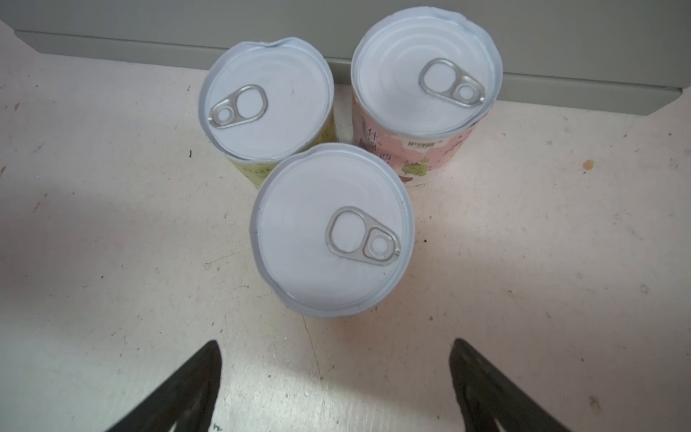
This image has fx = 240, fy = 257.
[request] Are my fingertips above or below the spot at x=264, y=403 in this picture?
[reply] above
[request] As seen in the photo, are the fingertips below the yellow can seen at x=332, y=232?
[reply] yes
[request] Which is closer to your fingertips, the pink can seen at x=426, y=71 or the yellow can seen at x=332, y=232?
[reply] yellow can
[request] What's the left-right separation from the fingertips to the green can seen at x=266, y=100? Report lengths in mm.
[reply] 33 left
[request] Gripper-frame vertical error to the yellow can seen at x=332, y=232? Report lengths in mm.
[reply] 31 up
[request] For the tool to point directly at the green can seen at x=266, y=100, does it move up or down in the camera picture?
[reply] up
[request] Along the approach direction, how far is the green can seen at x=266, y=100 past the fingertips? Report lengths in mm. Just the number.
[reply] 80
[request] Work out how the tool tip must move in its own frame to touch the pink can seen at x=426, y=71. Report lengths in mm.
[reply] 51 right; 93 up; 81 forward
